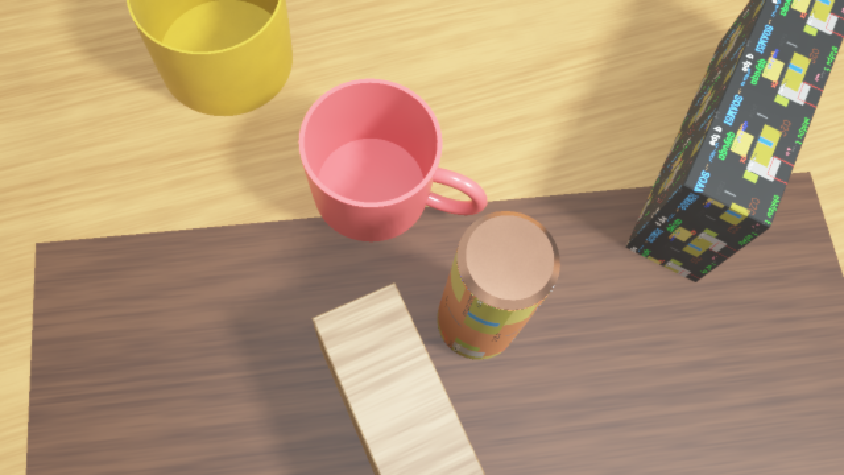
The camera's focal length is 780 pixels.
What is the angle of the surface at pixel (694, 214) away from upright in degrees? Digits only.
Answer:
0
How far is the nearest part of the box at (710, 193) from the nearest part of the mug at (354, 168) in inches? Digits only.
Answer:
4.1
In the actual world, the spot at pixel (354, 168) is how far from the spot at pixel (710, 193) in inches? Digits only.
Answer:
9.4
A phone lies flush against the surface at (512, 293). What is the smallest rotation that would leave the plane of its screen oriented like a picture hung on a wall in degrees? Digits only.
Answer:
88
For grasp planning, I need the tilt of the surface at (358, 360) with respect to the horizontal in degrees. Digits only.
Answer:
0
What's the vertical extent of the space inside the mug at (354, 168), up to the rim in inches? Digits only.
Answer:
2.7
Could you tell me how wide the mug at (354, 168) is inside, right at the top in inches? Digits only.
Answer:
3.2
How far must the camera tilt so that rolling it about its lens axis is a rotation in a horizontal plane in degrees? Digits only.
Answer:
20
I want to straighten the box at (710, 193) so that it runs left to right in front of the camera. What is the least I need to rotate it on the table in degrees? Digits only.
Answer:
62
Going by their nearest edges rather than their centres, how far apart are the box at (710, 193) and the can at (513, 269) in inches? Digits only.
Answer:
3.6
